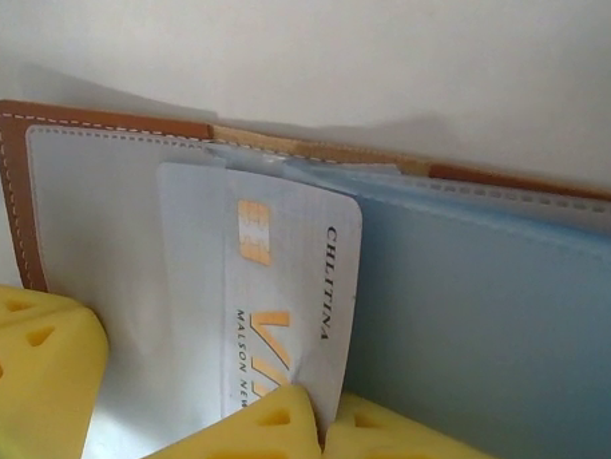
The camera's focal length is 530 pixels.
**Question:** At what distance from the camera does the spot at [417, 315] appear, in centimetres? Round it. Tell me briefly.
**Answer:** Seen from the camera, the spot at [417, 315] lies at a depth of 8 centimetres.

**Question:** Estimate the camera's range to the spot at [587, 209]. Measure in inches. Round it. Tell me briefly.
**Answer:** In this image, the depth of the spot at [587, 209] is roughly 3 inches.

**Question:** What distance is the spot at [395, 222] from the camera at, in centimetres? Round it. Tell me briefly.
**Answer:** The spot at [395, 222] is at a depth of 8 centimetres.

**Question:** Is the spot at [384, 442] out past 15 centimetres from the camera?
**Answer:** nope

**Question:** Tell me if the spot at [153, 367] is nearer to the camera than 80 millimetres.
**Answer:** nope

